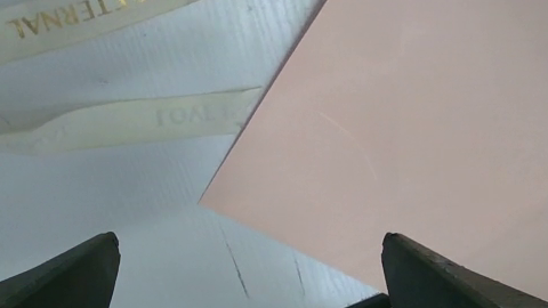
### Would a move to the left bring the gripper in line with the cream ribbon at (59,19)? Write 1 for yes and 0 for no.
1

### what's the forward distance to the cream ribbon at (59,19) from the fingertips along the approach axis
5 in more.

